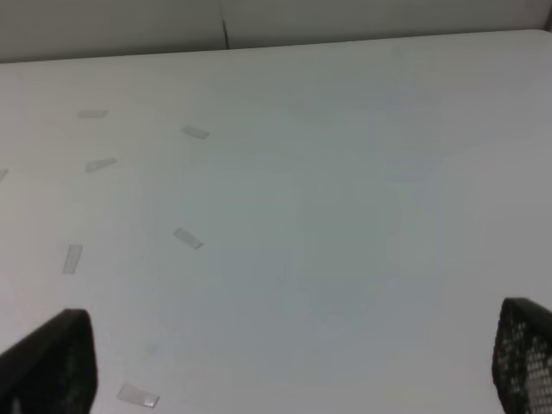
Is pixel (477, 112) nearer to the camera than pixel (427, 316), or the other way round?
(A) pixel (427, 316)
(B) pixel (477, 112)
A

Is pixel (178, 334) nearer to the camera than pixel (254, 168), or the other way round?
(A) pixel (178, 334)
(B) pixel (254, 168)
A

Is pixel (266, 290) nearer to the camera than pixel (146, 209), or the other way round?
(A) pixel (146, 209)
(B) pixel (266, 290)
B

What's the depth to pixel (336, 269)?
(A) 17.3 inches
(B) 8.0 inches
A

